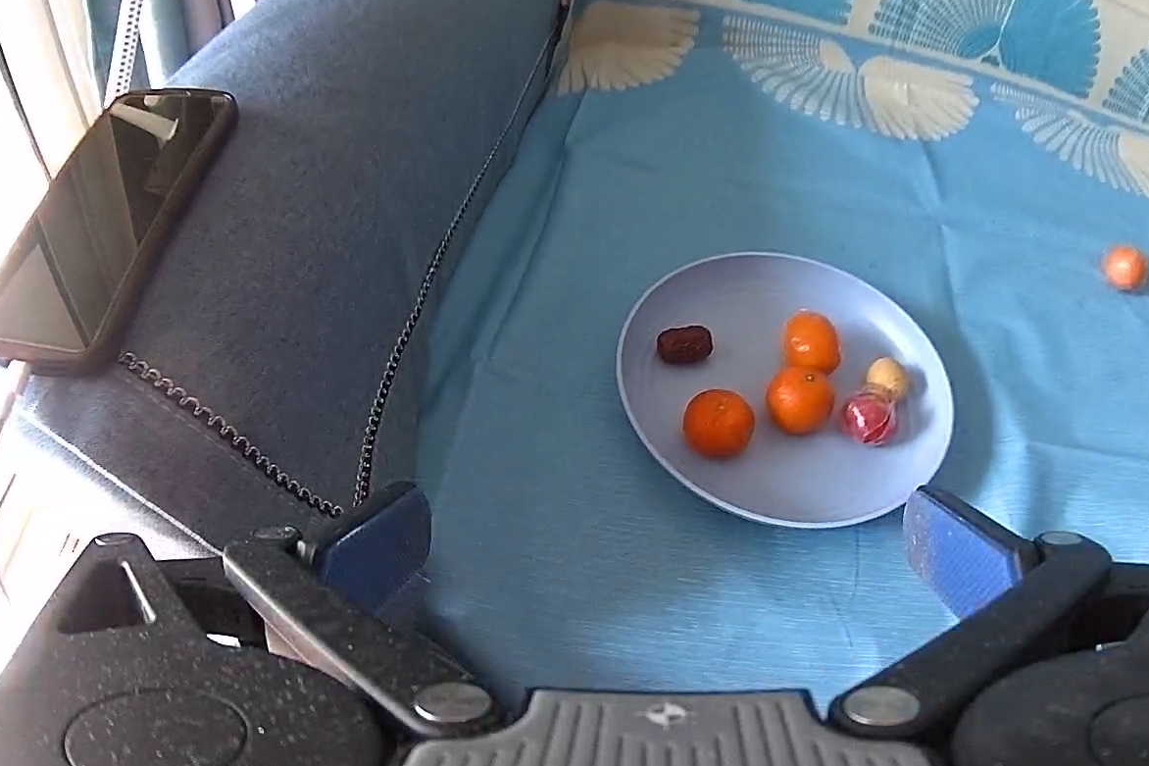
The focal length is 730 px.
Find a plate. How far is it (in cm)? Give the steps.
Location: (821, 480)
Edges: (620, 335), (948, 444)
Size in pixels = sqrt((948 - 620)^2 + (444 - 335)^2) = 346 px
Real size ≈ 19.9 cm
Depth = focal length * real size / size in pixels = 730 * 19.9 / 346 = 42.0 cm
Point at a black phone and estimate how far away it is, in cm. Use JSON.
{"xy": [58, 302], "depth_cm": 20.3}
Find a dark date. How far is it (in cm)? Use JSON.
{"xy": [679, 346], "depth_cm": 42.4}
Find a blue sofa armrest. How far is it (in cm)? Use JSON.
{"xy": [385, 81], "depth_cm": 37.4}
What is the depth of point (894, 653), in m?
0.325
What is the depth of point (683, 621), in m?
0.329
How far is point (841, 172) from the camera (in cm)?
59.2
